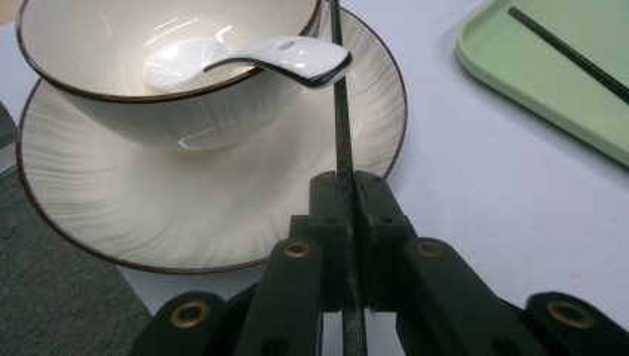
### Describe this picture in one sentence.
A black gripper holds a dark stick, likely a chopstick, over a white table set with a cream plate, a bowl with a spoon in it, and a green tray holding another dark stick.

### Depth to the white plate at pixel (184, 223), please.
5.7 inches

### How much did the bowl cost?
The photo doesn't show what the bowl cost, so I can't tell.

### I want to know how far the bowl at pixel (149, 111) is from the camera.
4.1 inches

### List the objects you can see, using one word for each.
Bowl, plate, spoon, chopsticks, tray, table, gripper, floor

